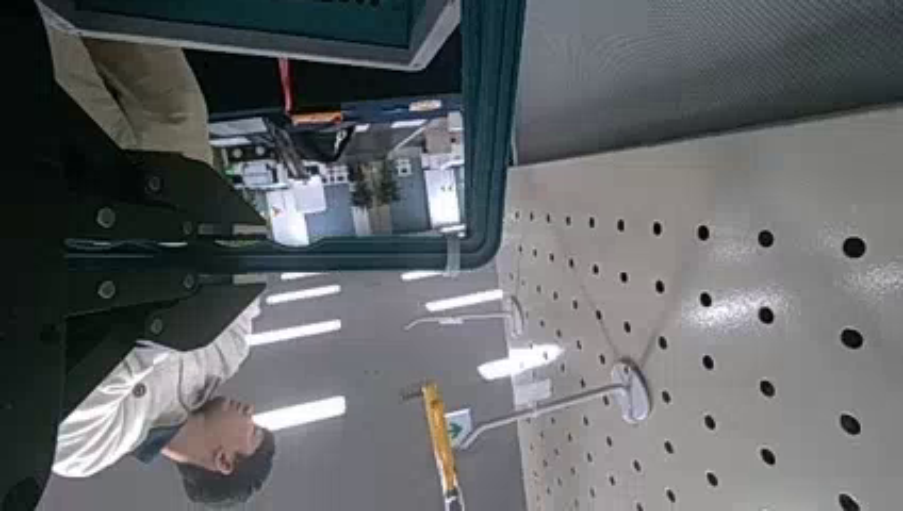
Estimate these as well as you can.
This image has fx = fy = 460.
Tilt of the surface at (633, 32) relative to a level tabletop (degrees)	0 deg
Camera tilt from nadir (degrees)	77 deg
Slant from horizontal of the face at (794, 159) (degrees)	1 deg
